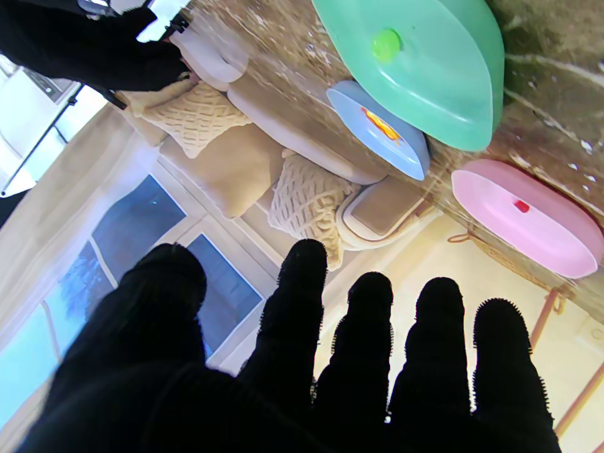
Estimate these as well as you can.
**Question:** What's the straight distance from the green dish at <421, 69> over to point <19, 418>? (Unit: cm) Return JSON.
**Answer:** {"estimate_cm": 98}

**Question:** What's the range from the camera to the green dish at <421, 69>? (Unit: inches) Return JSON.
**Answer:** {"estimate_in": 9}

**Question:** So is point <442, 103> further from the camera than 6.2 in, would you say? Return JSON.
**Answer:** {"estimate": true}

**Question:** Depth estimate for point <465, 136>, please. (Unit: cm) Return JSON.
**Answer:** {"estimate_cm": 23}

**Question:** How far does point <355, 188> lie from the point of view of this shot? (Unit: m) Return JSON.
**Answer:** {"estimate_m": 0.67}

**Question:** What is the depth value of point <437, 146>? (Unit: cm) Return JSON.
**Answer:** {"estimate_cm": 34}

